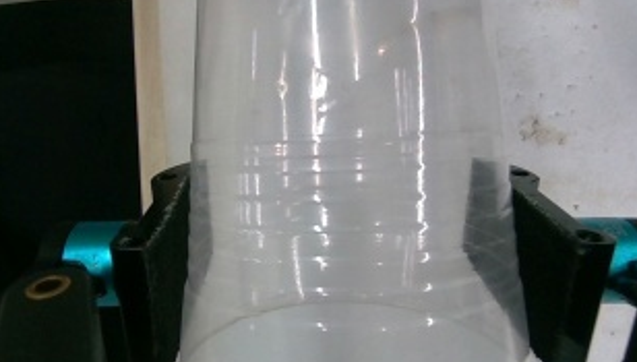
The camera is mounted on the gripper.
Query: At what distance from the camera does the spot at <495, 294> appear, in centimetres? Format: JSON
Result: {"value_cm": 11.1}
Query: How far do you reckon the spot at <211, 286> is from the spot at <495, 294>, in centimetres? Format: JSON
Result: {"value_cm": 7.5}
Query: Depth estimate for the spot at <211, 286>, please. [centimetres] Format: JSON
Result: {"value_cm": 12.8}
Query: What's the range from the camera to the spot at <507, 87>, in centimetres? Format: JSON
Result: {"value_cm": 22.0}
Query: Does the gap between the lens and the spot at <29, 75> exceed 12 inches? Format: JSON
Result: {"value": true}
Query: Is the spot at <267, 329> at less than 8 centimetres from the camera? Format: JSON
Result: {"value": false}
